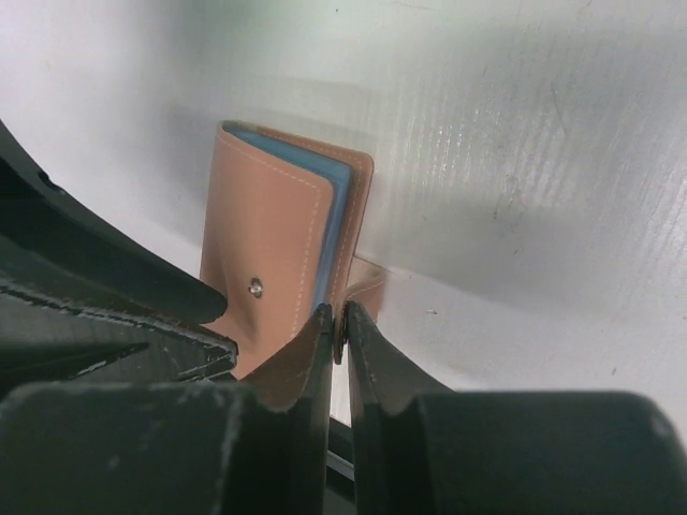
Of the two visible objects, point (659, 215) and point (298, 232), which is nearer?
point (659, 215)

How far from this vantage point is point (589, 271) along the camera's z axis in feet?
0.457

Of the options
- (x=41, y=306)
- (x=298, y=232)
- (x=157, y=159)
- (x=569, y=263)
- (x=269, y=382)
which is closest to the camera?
(x=269, y=382)

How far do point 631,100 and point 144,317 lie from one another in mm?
166

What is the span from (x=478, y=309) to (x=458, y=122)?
6.9 cm

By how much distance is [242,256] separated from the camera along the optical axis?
0.182 metres

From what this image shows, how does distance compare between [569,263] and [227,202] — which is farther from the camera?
[227,202]

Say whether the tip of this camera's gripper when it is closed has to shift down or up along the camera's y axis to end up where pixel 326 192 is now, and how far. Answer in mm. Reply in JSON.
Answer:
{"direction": "up", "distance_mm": 41}

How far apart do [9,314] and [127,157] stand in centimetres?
14.8

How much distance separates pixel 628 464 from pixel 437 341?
0.144 m

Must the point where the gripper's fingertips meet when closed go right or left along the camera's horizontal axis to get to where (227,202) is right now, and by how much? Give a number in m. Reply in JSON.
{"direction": "left", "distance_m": 0.050}

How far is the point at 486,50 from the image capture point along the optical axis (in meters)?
0.141

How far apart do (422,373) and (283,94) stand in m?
0.141

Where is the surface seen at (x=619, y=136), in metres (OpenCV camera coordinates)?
(0.084, -0.036, 0.128)

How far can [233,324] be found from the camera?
0.194 m

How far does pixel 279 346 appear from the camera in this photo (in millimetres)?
177

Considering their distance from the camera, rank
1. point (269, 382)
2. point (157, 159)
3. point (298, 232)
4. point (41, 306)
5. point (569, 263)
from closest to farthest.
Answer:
point (269, 382), point (41, 306), point (569, 263), point (298, 232), point (157, 159)

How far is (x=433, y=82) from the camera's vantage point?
0.151 meters

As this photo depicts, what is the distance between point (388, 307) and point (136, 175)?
0.165 meters

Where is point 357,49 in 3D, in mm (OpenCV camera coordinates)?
(5, -80, 162)

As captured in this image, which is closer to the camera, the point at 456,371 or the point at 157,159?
the point at 456,371

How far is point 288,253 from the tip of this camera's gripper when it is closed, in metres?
0.033

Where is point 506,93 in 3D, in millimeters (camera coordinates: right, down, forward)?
(54, -54, 140)

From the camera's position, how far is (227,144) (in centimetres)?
17.9

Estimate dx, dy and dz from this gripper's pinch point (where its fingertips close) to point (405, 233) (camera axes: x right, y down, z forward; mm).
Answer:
(25, -27, 19)

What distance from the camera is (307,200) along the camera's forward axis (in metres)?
0.158

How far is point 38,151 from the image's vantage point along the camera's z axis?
0.930 ft
